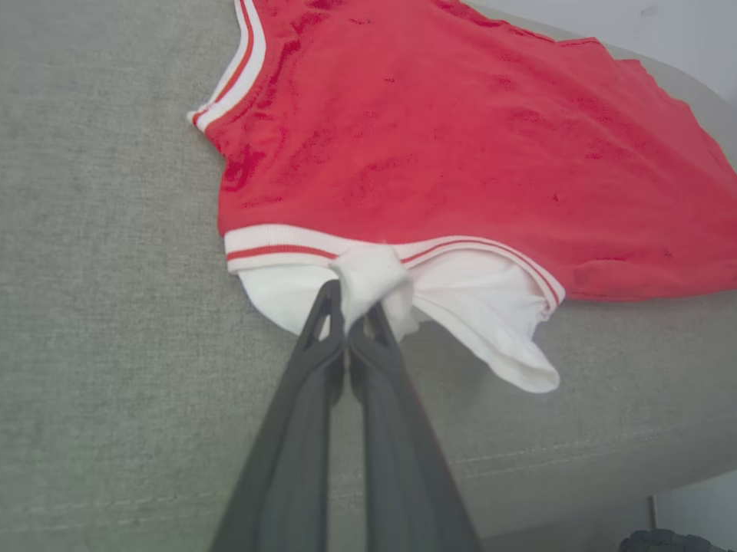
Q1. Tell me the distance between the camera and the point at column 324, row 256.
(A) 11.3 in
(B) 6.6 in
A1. (B)

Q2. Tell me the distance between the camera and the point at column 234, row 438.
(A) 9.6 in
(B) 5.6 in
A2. (B)

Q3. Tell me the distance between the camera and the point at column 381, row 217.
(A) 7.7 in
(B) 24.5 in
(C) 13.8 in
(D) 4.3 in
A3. (A)

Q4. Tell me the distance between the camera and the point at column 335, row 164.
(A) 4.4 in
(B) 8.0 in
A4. (B)

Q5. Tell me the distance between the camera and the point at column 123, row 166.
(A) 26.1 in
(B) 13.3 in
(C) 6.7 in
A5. (C)

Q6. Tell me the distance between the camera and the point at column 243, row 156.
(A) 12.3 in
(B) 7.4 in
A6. (B)

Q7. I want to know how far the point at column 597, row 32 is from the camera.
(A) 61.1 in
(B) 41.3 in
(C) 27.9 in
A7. (C)

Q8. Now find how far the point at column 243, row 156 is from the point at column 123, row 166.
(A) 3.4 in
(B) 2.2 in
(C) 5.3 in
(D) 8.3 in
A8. (B)

